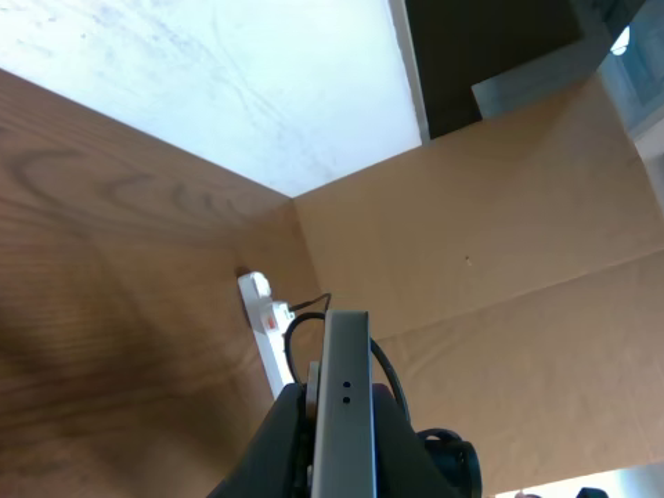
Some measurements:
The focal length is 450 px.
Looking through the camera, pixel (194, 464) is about 48.1 cm away.
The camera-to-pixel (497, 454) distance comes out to 96.7 cm.
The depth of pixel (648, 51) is 278.5 cm.
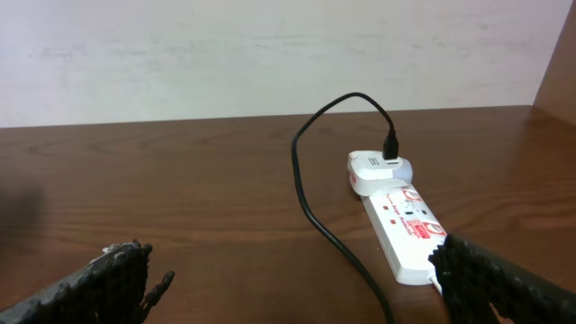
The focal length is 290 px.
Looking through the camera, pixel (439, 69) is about 58.7 cm away.
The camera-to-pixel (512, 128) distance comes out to 54.5 cm.
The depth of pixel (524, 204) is 36.4 cm.
